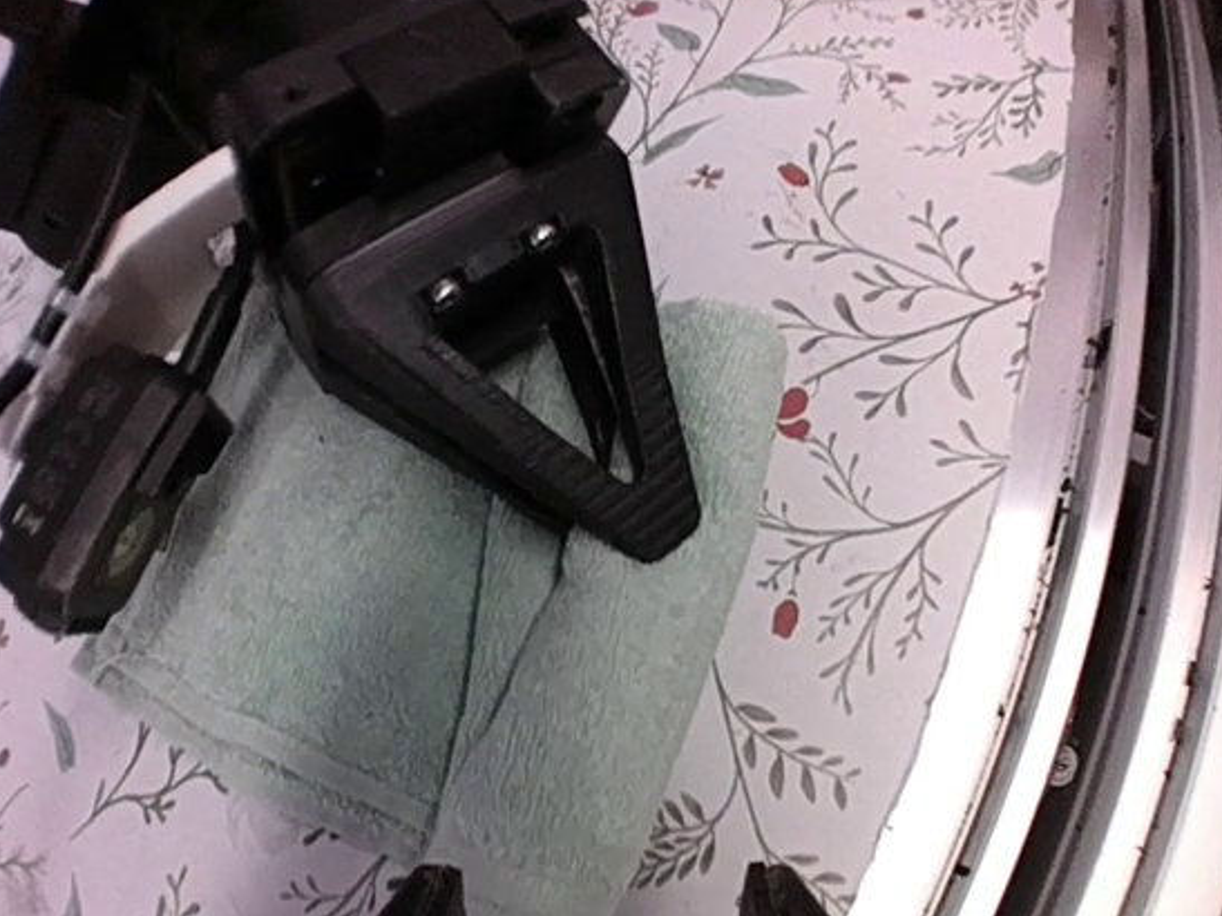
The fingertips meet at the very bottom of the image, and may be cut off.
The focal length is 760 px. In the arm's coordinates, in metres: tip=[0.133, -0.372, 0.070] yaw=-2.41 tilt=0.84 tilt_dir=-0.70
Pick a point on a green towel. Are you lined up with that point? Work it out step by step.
Green towel: pixel (456, 682)
Going straight down, the gripper lands at: (644, 869)
Offset right in the picture ≈ -0.041 m
Offset up in the picture ≈ 0.040 m
Picture right, in the arm's axes = (cos(yaw), sin(yaw)) = (cos(-2.41), sin(-2.41)) = (-0.744, -0.668)
Picture up, in the arm's axes = (-sin(yaw), cos(yaw)) = (0.668, -0.744)
Move = offset right * picture right + offset up * picture up = -0.041 * (-0.744, -0.668) + 0.040 * (0.668, -0.744) = (0.057, -0.002) m
Target = tip + move = (0.133, -0.372) + (0.057, -0.002) = (0.190, -0.374) m
Length of the move = sqrt(0.057^2 + (-0.002)^2) = 0.057 m
Lined up (within 0.02 m)? 0.057 >= 0.02, so no
